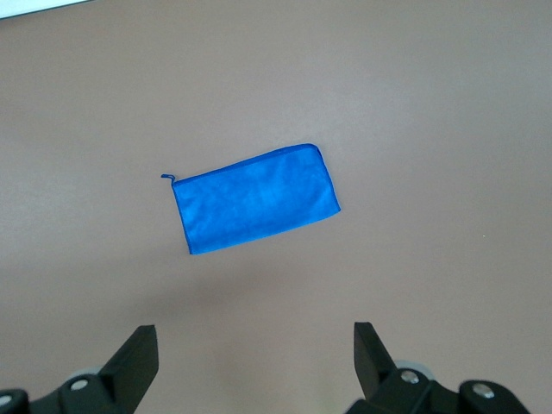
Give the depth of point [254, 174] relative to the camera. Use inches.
25.3 inches

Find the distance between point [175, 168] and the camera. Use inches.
25.3 inches

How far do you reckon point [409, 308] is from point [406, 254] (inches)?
4.4 inches

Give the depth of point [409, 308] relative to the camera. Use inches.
26.2 inches

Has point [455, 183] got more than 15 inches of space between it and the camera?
yes

